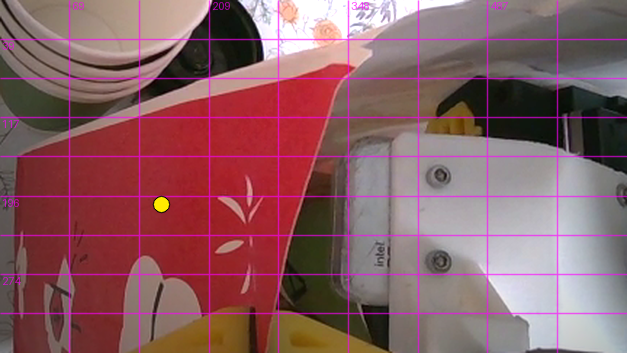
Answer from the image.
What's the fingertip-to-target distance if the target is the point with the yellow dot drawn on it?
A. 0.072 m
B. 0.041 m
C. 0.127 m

B

